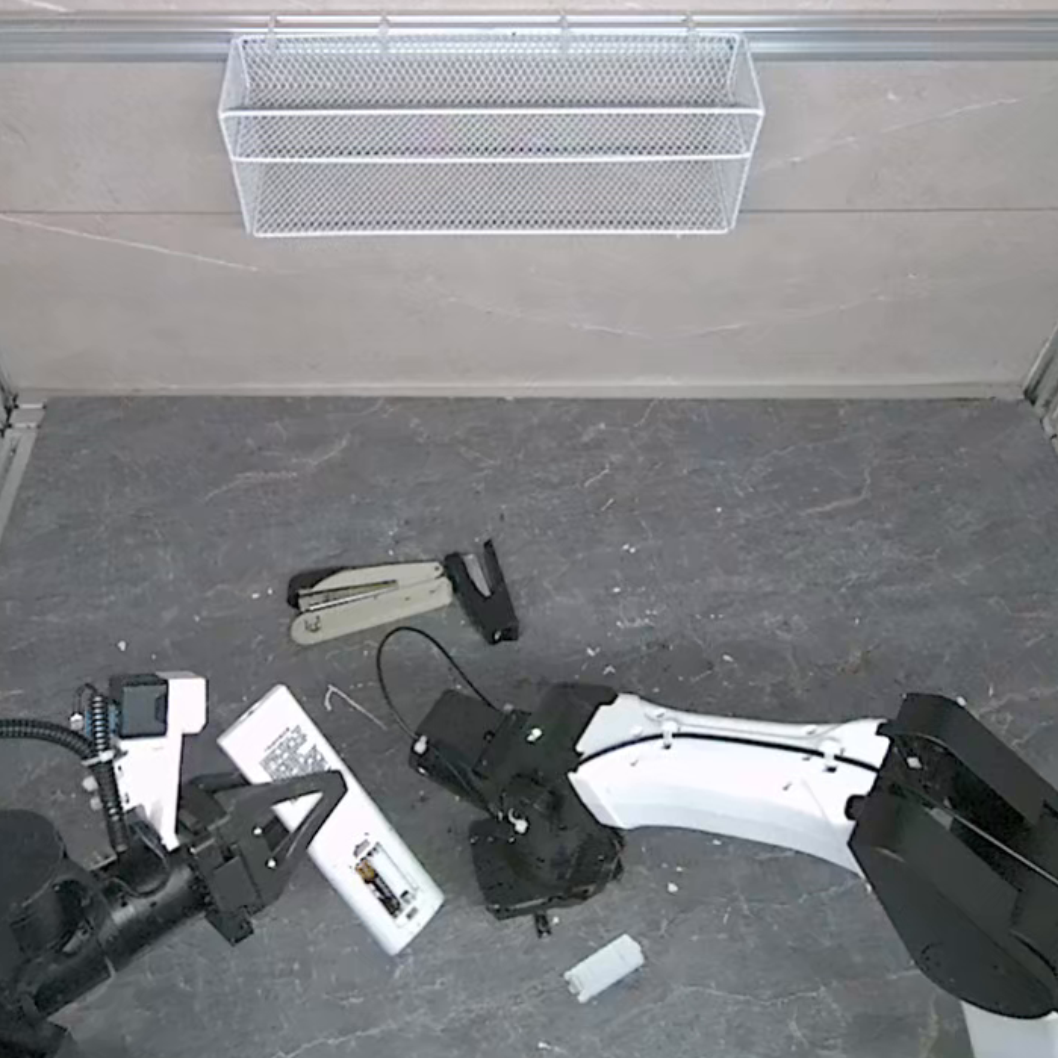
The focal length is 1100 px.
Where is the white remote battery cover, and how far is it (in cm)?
(609, 964), 84.7 cm
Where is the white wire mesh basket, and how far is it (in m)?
(315, 149), 0.898 m
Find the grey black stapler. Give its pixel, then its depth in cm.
(332, 600), 103.6 cm
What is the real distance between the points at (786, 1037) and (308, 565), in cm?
57.5
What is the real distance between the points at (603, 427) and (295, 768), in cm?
64.9
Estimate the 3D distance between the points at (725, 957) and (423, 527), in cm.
48.5
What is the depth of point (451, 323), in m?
1.19
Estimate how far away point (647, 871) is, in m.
0.90
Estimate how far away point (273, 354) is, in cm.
122.6
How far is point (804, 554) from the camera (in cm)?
109.5
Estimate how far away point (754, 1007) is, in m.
0.83
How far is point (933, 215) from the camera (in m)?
1.09
